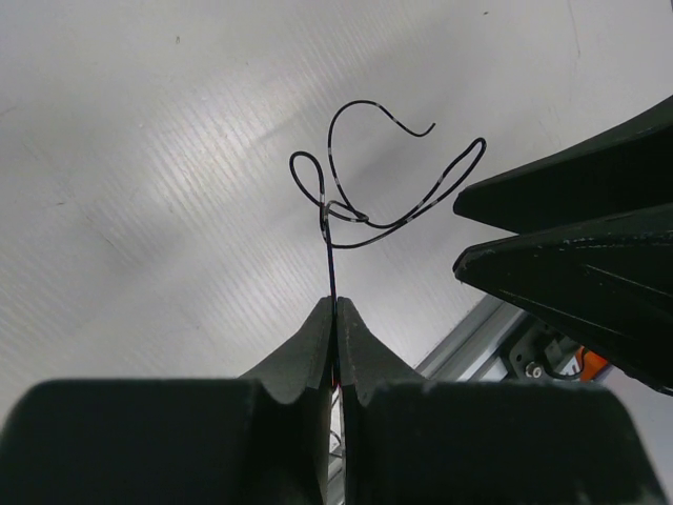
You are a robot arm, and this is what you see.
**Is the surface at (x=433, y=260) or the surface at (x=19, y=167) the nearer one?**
Of the two, the surface at (x=433, y=260) and the surface at (x=19, y=167), the one nearest the camera is the surface at (x=19, y=167).

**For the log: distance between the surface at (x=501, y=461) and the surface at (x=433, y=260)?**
From the surface at (x=501, y=461) to the surface at (x=433, y=260) it is 11.1 inches.

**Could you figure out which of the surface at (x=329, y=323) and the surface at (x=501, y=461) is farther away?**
From the camera's viewpoint, the farther of the surface at (x=329, y=323) and the surface at (x=501, y=461) is the surface at (x=329, y=323).

